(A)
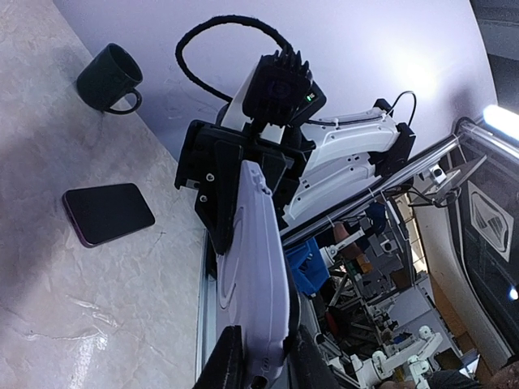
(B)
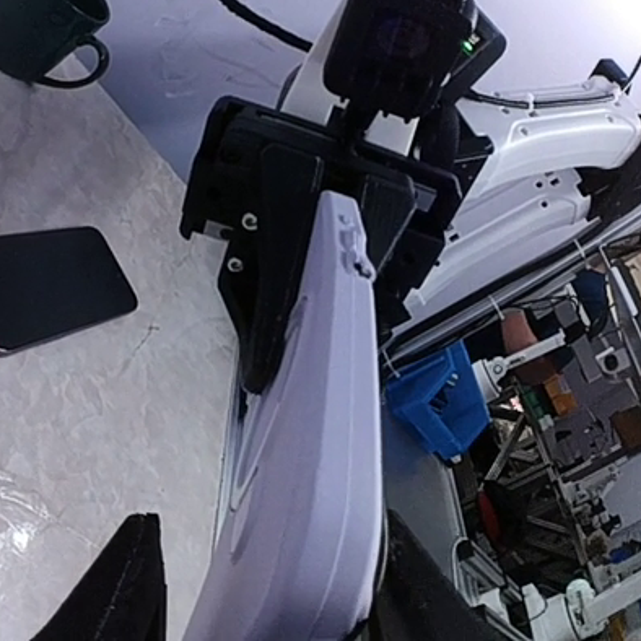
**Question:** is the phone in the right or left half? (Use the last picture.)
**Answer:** Left

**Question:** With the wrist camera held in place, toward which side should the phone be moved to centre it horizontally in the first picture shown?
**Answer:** Right

